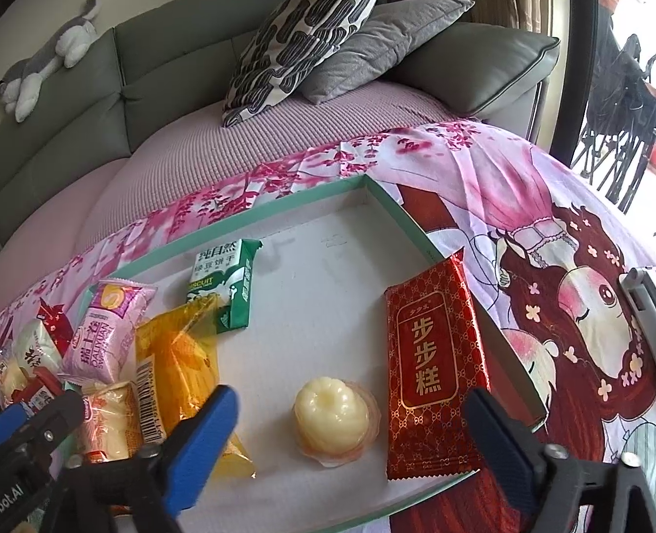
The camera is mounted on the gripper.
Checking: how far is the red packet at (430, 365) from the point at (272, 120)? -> 46.0 centimetres.
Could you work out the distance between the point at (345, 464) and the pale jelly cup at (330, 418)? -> 3.8 centimetres.
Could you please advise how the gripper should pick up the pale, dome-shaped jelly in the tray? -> Grip it gently from the sides with light pressure so that it isn't squashed.
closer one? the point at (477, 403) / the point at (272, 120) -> The point at (477, 403).
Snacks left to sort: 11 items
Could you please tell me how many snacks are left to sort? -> There are 11 items left to sort.
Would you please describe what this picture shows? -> A shallow tray with a green rim holds assorted wrapped snacks on a table with a pink cartoon-patterned cloth, with gripper jaws in the foreground and a cushioned sofa behind.
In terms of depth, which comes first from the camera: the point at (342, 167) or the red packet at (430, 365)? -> The red packet at (430, 365).
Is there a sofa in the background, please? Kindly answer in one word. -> Yes
